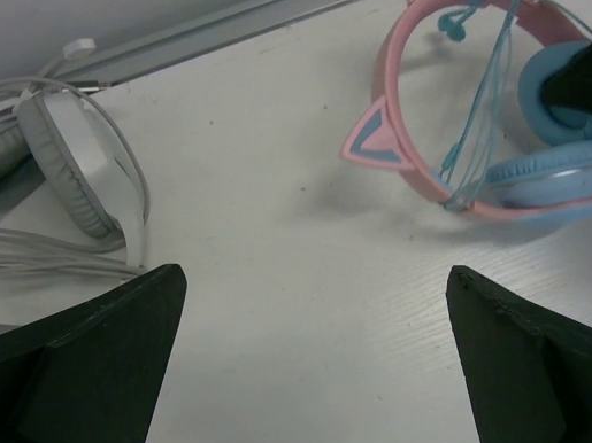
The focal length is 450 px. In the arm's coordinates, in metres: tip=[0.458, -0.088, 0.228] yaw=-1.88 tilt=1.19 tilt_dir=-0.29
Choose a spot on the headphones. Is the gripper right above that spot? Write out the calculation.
Headphones: pixel (555, 185)
Going straight down, the gripper lands at: (340, 322)
Offset right in the image ≈ 0.149 m
Offset up in the image ≈ 0.082 m
Image right, in the arm's axes = (cos(yaw), sin(yaw)) = (cos(-1.88), sin(-1.88)) = (-0.304, -0.953)
Image up, in the arm's axes = (-sin(yaw), cos(yaw)) = (0.953, -0.304)
Move = offset right × image right + offset up × image up = 0.149 × (-0.304, -0.953) + 0.082 × (0.953, -0.304) = (0.033, -0.167) m
Goal = tip + move = (0.458, -0.088) + (0.033, -0.167) = (0.491, -0.255) m
Distance to move = √(0.033² + (-0.167)²) = 0.170 m
Lined up (within 0.02 m)? 0.170 ≥ 0.02, so no
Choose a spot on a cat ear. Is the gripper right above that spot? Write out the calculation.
Cat ear: pixel (371, 144)
Going straight down, the gripper lands at: (340, 322)
Offset right in the image ≈ 0.025 m
Offset up in the image ≈ 0.105 m
Image right, in the arm's axes = (cos(yaw), sin(yaw)) = (cos(-1.88), sin(-1.88)) = (-0.304, -0.953)
Image up, in the arm's axes = (-sin(yaw), cos(yaw)) = (0.953, -0.304)
Move = offset right × image right + offset up × image up = 0.025 × (-0.304, -0.953) + 0.105 × (0.953, -0.304) = (0.092, -0.056) m
Goal = tip + move = (0.458, -0.088) + (0.092, -0.056) = (0.550, -0.144) m
Distance to move = √(0.092² + (-0.056)²) = 0.108 m
Lined up (within 0.02 m)? 0.108 ≥ 0.02, so no
